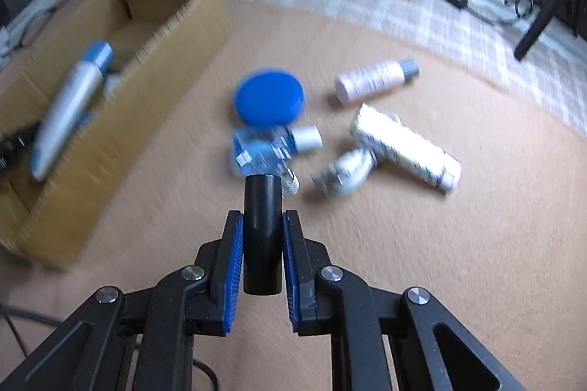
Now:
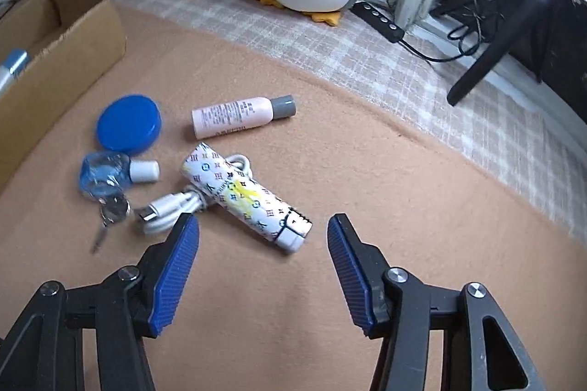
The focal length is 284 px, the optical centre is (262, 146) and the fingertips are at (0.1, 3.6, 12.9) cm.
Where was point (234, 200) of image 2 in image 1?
[405, 152]
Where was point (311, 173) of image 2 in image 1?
[443, 126]
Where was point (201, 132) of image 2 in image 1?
[353, 96]
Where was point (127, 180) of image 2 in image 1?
[292, 151]
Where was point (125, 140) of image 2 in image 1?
[271, 114]
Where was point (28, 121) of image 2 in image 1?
[146, 110]
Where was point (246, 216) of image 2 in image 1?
[416, 165]
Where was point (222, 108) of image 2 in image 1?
[366, 73]
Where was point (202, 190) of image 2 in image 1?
[375, 148]
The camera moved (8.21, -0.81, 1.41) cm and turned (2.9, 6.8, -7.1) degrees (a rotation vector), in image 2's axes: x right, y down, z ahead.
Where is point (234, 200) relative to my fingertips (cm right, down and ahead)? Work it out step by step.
Same point in image 1: (405, 152)
Lens distortion: too large to triangulate
Estimated depth ≈ 15.3 cm
Right of the camera = (x − centre x) × depth ÷ focal length = (234 − 262) × 15.3 ÷ 284 = -1.5 cm
Down from the camera = (y − centre y) × depth ÷ focal length = (200 − 146) × 15.3 ÷ 284 = 2.9 cm
Offset = (right, down, depth) − fingertips = (-1.5, 2.9, 15.3) − (0.1, 3.6, 12.9) = (-1.6, -0.7, 2.4) cm
Between the fingers? no
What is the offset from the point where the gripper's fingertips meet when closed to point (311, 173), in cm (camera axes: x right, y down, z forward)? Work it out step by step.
Same point in image 1: (443, 126)
Lens distortion: too large to triangulate
Estimated depth ≈ 18.2 cm
Right of the camera = (x − centre x) × depth ÷ focal length = (311 − 262) × 18.2 ÷ 284 = 3.1 cm
Down from the camera = (y − centre y) × depth ÷ focal length = (173 − 146) × 18.2 ÷ 284 = 1.7 cm
Offset = (right, down, depth) − fingertips = (3.1, 1.7, 18.2) − (0.1, 3.6, 12.9) = (3.0, -1.9, 5.3) cm
Between the fingers? no
